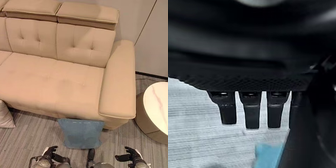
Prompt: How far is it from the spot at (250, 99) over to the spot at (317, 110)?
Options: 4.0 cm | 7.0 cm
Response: 7.0 cm

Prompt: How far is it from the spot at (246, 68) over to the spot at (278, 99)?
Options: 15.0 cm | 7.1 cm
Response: 7.1 cm

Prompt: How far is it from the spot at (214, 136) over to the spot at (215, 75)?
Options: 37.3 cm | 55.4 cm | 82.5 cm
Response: 55.4 cm

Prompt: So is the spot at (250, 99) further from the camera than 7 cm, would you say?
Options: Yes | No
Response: Yes

